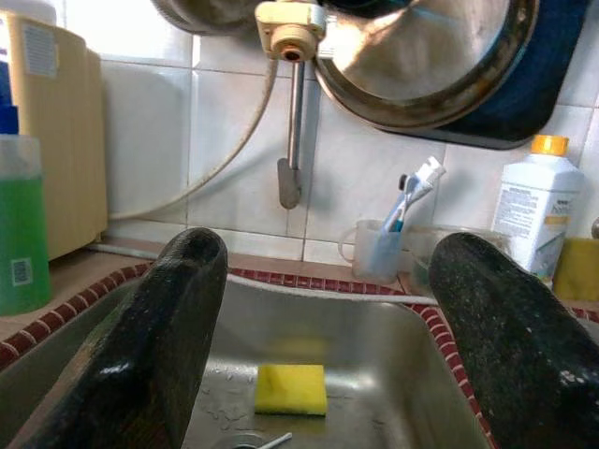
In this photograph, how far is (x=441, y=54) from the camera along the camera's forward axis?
42.4 cm

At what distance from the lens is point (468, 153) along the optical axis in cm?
52.9

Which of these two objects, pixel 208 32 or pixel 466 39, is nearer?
pixel 466 39

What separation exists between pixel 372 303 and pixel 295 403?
0.16 m

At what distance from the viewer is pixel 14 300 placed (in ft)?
1.14

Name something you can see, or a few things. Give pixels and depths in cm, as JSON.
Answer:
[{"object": "tap", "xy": [291, 112], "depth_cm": 50.3}]

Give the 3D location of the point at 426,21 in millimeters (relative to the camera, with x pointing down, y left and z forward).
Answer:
(-229, -139, 420)

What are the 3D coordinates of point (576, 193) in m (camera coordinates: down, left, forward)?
(-0.039, -0.335, 0.459)

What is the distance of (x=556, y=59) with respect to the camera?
449mm

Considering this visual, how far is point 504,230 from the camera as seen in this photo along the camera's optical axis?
1.588ft

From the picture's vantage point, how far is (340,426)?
1.507ft

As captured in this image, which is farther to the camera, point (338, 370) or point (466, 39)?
point (338, 370)

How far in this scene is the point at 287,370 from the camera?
0.50 meters

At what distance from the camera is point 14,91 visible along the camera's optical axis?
1.212ft

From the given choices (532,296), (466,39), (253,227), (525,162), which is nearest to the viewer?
(532,296)

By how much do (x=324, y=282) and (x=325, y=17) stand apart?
1.045 feet

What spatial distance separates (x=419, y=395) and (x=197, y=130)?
0.45 m

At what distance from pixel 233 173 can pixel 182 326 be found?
0.50 meters
